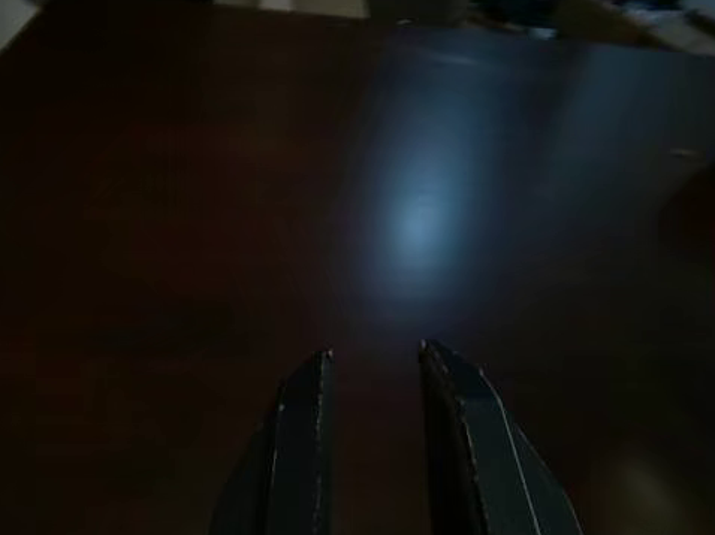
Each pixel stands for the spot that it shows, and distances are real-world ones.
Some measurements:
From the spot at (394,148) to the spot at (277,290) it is 18 cm.
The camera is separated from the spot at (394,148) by 44 cm.
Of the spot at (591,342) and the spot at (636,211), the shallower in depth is the spot at (591,342).
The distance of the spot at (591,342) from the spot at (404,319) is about 9 cm.
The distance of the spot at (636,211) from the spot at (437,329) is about 19 cm.
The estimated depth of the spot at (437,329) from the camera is 30 cm.
